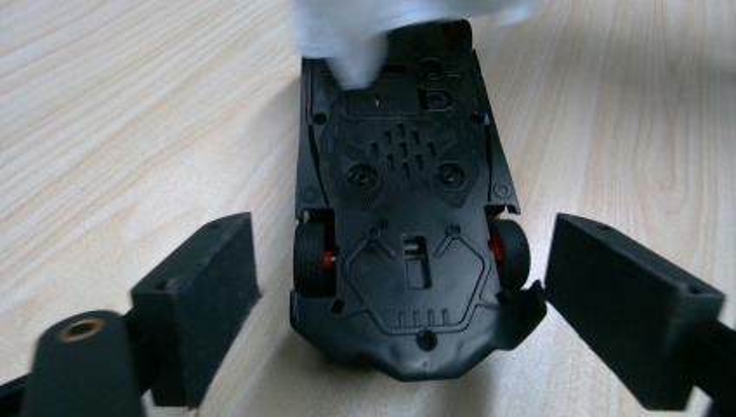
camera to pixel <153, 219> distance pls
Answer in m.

0.134m

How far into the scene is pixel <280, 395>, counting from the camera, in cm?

10.7cm

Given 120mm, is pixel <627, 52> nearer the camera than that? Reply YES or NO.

NO

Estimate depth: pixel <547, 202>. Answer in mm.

156mm

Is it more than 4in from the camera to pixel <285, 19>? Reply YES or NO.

YES

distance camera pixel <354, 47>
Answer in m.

0.105m

